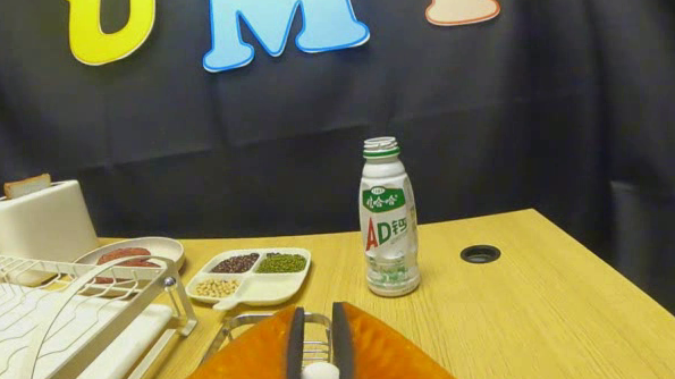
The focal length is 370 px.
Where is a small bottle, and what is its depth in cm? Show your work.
Pixel: (386, 192)
Opposite edges: (361, 219), (415, 213)
Span in pixels = sqrt((415 - 361)^2 + (219 - 213)^2) = 54 px
True span ≈ 5.7 cm
Distance from the camera = focal length * true span / span in pixels = 370 * 5.7 / 54 = 39.1 cm
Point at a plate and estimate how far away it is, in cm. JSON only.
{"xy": [270, 286], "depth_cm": 43.3}
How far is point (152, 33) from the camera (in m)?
0.71
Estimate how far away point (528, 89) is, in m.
0.67
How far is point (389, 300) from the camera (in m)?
0.39
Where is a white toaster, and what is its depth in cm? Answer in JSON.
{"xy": [33, 226], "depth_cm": 45.0}
